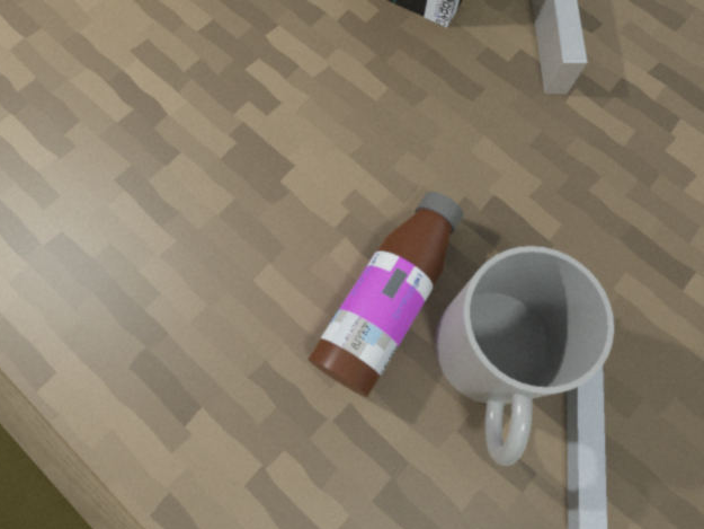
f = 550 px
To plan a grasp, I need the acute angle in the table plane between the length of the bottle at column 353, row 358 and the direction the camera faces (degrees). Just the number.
27
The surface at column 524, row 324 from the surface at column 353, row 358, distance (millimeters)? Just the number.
127
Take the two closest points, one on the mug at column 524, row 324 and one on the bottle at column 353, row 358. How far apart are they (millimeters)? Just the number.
15
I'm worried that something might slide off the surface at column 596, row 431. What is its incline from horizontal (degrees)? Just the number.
0
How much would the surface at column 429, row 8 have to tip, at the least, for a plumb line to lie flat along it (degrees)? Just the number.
0
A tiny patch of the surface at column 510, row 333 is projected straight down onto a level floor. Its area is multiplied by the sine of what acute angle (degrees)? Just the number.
90
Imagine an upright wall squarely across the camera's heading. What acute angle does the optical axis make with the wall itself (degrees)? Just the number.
18
